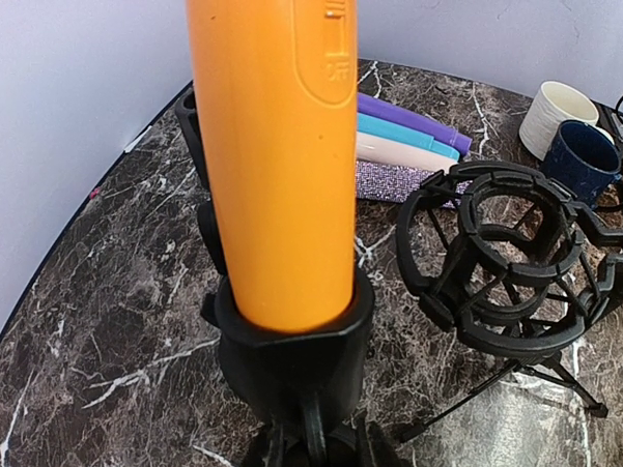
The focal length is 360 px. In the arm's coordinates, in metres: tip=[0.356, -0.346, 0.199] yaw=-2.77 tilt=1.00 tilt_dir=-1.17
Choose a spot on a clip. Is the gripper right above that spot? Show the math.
Clip: at (294, 342)
Where the gripper would land: (331, 451)
Gap right in the image ≈ -0.004 m
Gap up in the image ≈ 0.019 m
Image right, in the arm's axes = (cos(yaw), sin(yaw)) = (cos(-2.77), sin(-2.77)) = (-0.932, -0.363)
Image up, in the arm's axes = (-sin(yaw), cos(yaw)) = (0.363, -0.932)
Move = gap right * image right + gap up * image up = -0.004 * (-0.932, -0.363) + 0.019 * (0.363, -0.932) = (0.011, -0.016) m
Target = tip + move = (0.356, -0.346) + (0.011, -0.016) = (0.367, -0.362) m
Distance to move = sqrt(0.011^2 + (-0.016)^2) = 0.019 m
Lined up (within 0.02 m)? 0.019 < 0.02, so yes
